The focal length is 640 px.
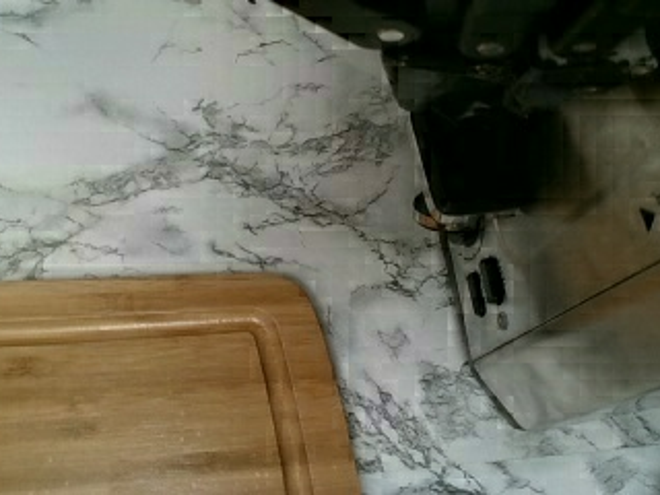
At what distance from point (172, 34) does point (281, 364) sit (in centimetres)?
17.1

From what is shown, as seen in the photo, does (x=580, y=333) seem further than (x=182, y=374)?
No

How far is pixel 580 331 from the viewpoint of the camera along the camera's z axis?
17.0 centimetres

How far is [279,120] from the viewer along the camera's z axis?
0.30 meters

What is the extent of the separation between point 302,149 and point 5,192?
12.7cm

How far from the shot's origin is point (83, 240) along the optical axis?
0.875ft

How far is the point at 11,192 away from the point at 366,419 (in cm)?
17.4

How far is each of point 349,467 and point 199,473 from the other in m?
0.05

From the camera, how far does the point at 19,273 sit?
10.20 inches

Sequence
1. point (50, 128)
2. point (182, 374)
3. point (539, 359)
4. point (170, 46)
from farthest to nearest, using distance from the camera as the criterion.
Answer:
1. point (170, 46)
2. point (50, 128)
3. point (182, 374)
4. point (539, 359)

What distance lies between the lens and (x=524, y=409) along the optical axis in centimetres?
21.9

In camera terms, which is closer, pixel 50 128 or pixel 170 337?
pixel 170 337

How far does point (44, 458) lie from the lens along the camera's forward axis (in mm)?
219

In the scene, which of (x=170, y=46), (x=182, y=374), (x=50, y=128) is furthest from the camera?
(x=170, y=46)

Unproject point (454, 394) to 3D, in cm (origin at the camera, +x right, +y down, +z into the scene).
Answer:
(5.1, 6.1, 26.2)

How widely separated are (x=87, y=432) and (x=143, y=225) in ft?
0.29

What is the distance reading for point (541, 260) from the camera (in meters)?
0.18

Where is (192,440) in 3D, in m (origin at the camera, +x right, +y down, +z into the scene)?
(-0.048, 0.068, 0.226)

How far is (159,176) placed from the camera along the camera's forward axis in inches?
11.06

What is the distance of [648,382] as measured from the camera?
0.16 meters

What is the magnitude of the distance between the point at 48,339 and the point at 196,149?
0.10 m

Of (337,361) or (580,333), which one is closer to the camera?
(580,333)

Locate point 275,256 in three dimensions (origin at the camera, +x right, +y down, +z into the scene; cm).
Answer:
(-2.3, 0.4, 27.4)
